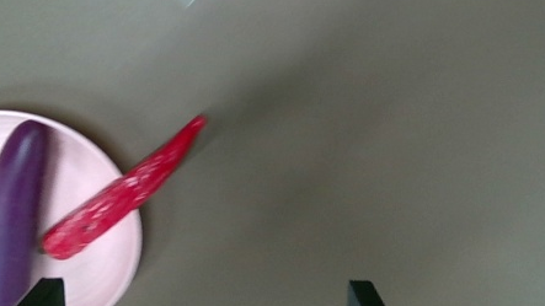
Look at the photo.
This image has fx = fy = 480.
(1) If this picture were projected onto a screen, which side would the purple eggplant be on for the audience in front: right or left?
Solution: Left.
(2) If you covered the half of the photo that does show the red chili pepper at (85, 224), which half would stay visible, right or left?
Solution: Right.
